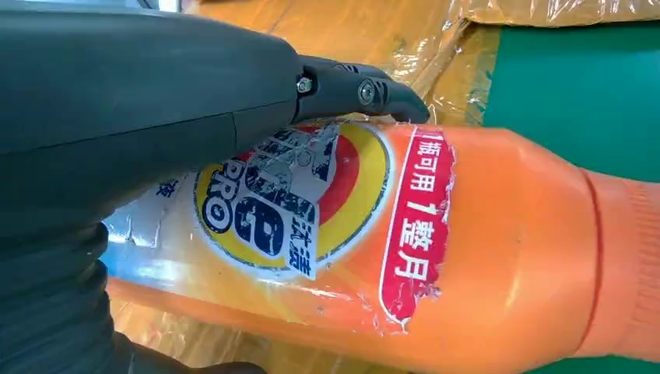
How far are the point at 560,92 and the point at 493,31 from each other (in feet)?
0.209

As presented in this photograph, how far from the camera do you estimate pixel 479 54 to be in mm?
208

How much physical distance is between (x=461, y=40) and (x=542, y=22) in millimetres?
47

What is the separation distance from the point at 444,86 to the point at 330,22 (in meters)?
0.127

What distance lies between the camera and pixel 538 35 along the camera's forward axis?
0.202 m

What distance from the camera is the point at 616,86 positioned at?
17.1cm

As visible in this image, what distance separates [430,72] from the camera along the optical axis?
210mm

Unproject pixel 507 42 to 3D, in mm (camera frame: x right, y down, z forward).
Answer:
(107, -92, 207)

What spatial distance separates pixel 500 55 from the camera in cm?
20.3

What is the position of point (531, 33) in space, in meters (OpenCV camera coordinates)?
(0.121, -0.096, 0.204)

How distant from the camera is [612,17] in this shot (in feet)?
0.615

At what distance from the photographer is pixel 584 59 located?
184mm

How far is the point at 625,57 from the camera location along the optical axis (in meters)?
0.177

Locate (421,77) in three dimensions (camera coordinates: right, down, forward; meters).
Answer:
(0.054, -0.070, 0.209)

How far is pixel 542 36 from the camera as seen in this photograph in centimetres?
20.1
